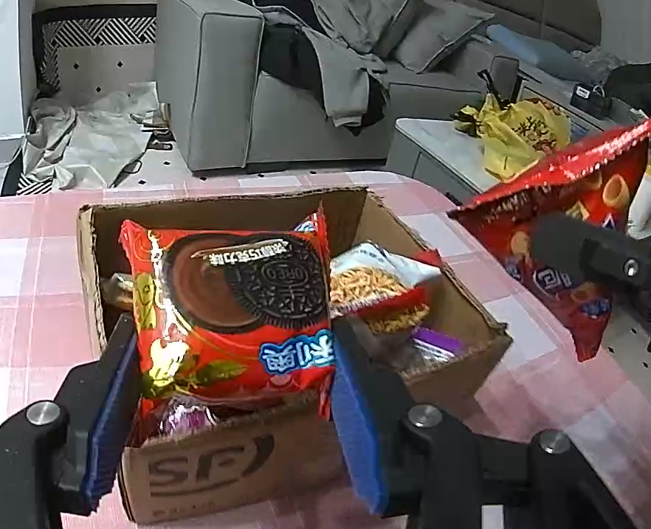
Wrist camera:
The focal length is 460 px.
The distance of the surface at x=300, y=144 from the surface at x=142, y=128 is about 0.73 metres.
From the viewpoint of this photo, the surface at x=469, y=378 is 0.31 metres away.
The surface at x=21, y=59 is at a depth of 1.33 metres.
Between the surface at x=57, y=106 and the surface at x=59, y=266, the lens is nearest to the surface at x=59, y=266.
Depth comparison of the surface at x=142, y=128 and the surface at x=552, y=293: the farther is the surface at x=142, y=128.
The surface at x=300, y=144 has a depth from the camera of 1.55 metres.
